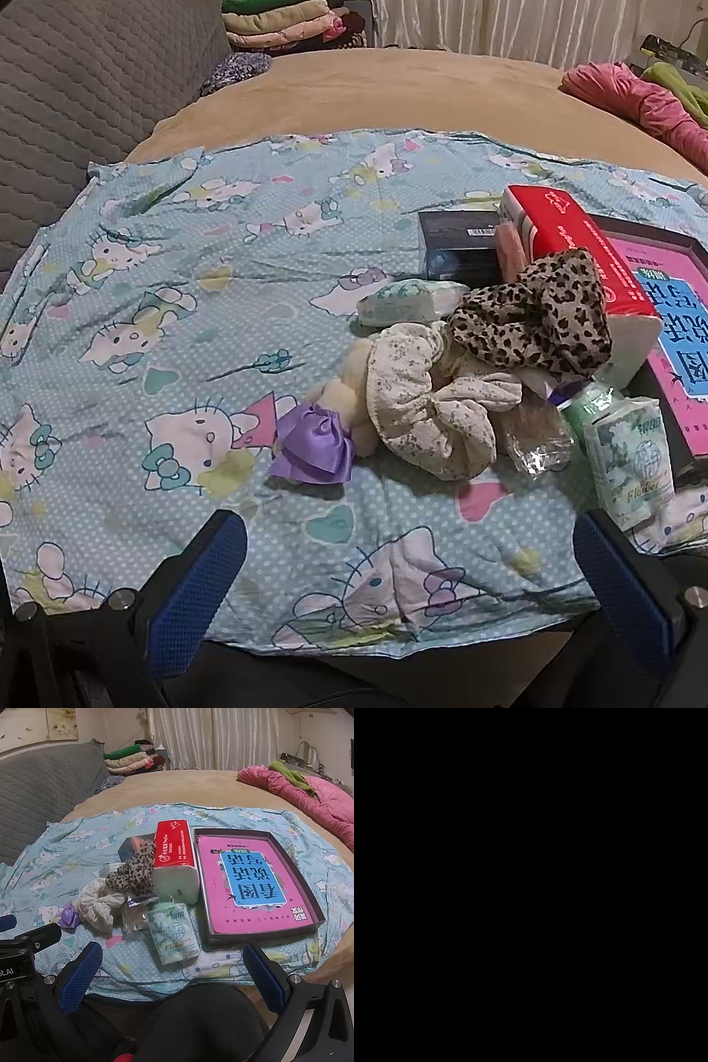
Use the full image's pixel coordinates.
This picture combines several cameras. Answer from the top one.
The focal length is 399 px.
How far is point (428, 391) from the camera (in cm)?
22.9
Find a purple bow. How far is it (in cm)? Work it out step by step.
Pixel: (314, 446)
Edges: (308, 484), (321, 406)
Apparent span = sqrt((321 - 308)^2 + (484 - 406)^2) = 79 px
Physical span ≈ 4.8 cm
Depth = focal length * physical span / apparent span = 399 * 4.8 / 79 = 24.2 cm
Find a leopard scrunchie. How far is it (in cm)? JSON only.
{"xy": [538, 321], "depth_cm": 23.7}
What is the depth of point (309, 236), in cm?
39.0
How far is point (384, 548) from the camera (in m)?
0.221
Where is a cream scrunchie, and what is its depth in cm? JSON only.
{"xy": [428, 412], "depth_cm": 22.6}
